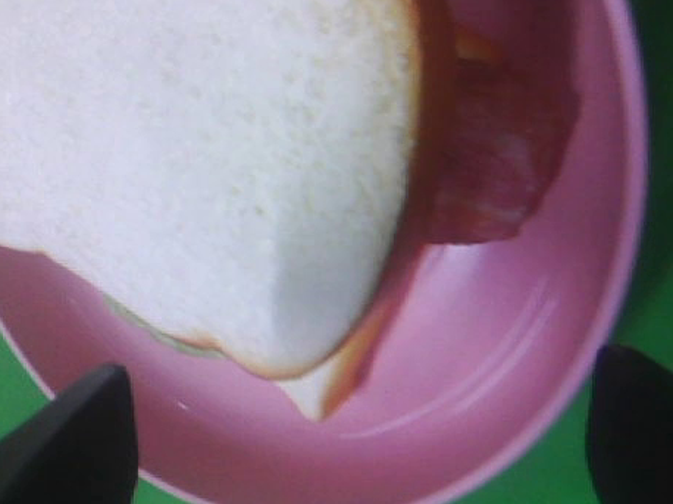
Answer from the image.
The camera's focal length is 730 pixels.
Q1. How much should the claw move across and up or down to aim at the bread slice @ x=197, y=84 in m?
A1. left by 0.030, up by 0.044

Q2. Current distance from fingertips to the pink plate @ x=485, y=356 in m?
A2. 0.073

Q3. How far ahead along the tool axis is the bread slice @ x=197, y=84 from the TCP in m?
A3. 0.051

